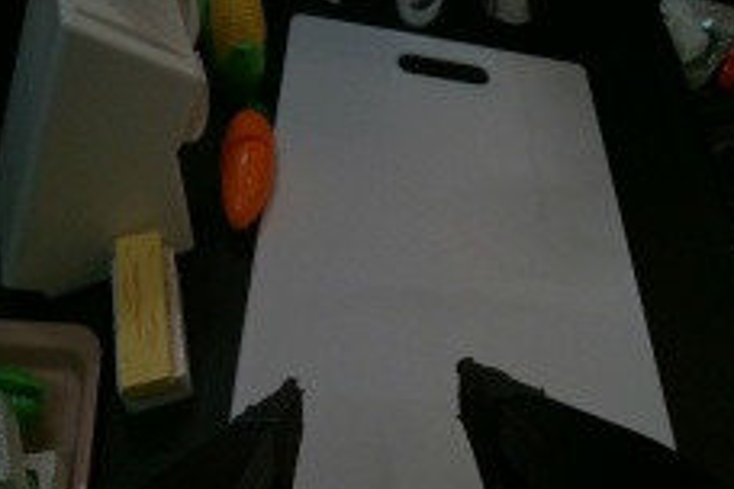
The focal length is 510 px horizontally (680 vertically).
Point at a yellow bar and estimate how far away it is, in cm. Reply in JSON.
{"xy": [152, 316], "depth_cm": 29.4}
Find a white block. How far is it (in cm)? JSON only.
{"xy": [104, 75], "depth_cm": 24.5}
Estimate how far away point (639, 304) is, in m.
0.382
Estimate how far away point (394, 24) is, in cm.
48.1
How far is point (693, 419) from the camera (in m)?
0.351
